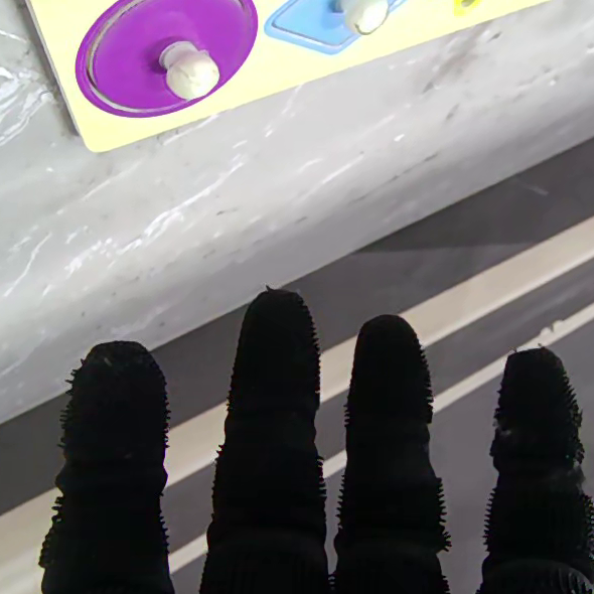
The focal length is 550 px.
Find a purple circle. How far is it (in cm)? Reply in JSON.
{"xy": [192, 8], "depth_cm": 13.3}
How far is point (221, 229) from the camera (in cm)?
29.1
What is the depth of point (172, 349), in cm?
46.4
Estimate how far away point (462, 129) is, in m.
0.359
